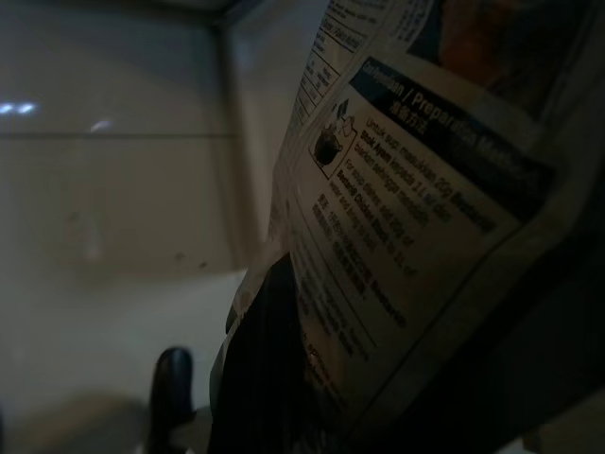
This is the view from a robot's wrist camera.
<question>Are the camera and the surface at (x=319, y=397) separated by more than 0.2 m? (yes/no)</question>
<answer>no</answer>
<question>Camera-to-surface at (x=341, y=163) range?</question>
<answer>Depth: 0.078 m.</answer>
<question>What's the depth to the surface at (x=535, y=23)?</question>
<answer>Roughly 0.066 m.</answer>
